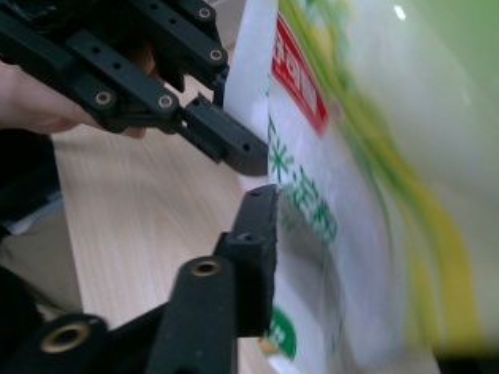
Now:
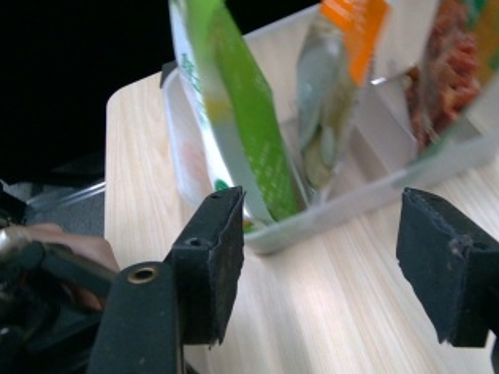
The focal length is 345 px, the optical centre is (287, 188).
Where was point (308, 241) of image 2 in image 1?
hidden
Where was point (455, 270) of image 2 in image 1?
on the gripper
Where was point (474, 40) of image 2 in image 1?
out of view
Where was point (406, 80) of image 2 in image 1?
out of view
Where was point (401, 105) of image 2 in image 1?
out of view
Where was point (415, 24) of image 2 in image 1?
out of view
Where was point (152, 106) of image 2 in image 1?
hidden
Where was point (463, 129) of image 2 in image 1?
out of view
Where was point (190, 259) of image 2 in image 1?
on the gripper
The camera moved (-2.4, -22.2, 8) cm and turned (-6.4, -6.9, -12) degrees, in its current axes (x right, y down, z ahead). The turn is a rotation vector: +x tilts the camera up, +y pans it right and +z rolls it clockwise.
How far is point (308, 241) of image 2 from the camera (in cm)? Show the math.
In image 1: hidden, so can't triangulate
Depth ≈ 26.9 cm
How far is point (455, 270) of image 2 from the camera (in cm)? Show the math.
In image 1: it moves with the camera, so can't triangulate
Depth ≈ 7.5 cm
